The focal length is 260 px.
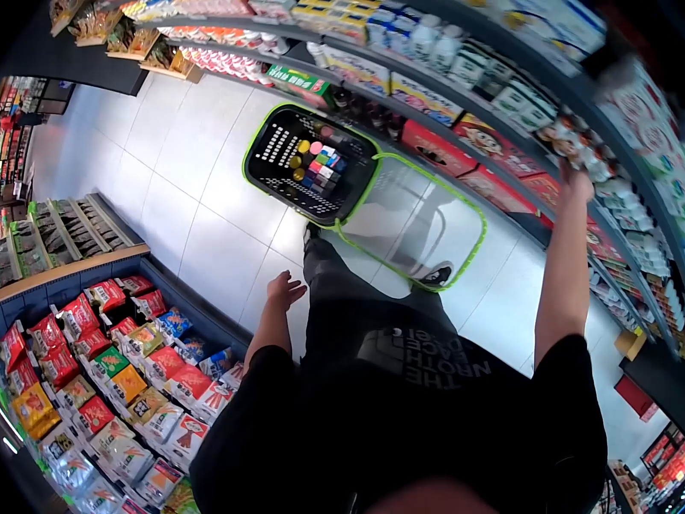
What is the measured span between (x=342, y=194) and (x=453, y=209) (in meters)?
0.565

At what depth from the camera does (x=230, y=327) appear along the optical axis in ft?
5.078

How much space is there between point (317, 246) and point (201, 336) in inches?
40.96

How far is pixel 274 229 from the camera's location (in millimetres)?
1667

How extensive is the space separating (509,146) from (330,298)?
2.051ft

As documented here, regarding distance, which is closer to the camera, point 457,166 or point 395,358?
point 395,358

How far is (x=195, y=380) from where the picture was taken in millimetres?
1117

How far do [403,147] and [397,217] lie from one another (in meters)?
0.344

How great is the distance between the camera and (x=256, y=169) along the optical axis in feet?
3.416

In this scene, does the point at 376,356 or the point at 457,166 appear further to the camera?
the point at 457,166

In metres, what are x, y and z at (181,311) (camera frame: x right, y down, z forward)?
(-1.030, 0.336, 1.430)

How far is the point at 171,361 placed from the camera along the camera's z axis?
1.170m

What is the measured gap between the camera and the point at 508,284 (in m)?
1.265

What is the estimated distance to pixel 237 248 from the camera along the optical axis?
164.7 cm

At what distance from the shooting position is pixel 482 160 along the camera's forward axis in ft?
2.544

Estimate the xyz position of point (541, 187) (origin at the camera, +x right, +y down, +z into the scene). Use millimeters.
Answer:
(633, -229, 645)

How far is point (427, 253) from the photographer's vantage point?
129.1 cm

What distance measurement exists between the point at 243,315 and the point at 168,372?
0.610m

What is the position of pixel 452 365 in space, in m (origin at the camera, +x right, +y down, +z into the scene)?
(0.141, 0.141, 0.298)

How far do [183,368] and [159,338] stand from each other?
0.226 metres
